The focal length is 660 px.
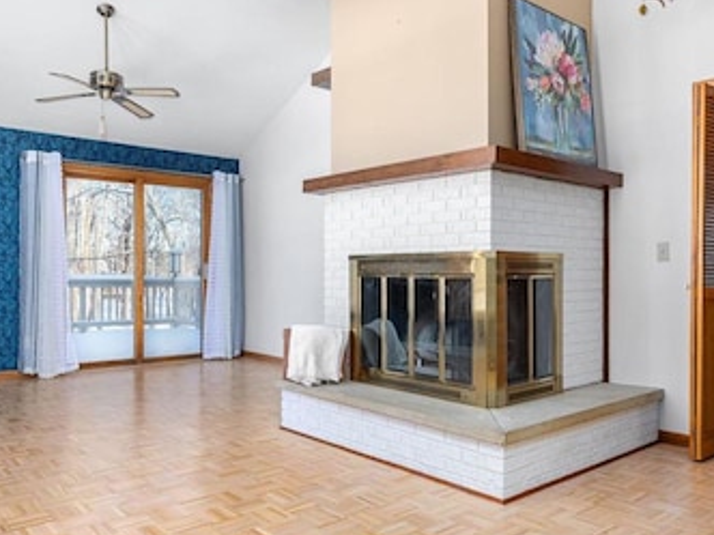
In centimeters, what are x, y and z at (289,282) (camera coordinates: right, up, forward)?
(-73, -17, 727)

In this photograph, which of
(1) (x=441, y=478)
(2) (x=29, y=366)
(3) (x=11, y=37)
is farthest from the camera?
(2) (x=29, y=366)

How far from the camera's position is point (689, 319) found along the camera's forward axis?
12.2ft

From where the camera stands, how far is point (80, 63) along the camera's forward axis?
5.90 meters

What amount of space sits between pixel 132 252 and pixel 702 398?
5942 mm

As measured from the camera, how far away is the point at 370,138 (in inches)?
164

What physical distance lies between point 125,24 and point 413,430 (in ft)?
13.7

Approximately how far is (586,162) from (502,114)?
2.49ft

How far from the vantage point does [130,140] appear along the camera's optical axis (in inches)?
286

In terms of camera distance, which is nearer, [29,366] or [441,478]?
[441,478]

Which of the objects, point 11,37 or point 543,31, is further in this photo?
point 11,37

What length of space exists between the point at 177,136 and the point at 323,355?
13.7 feet

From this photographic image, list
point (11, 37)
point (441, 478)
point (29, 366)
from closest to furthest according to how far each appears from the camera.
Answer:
point (441, 478), point (11, 37), point (29, 366)

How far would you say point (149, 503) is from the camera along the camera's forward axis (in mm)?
2887

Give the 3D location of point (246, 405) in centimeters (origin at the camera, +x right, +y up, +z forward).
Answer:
(-85, -107, 509)

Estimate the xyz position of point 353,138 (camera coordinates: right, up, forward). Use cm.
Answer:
(-2, 82, 432)

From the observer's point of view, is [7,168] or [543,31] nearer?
[543,31]

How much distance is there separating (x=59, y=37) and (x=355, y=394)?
3.97 metres

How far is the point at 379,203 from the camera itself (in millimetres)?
4112

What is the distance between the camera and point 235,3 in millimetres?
5641

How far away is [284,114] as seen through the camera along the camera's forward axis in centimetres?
731

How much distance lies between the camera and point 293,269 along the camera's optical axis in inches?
284

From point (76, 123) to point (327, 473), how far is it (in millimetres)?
4990
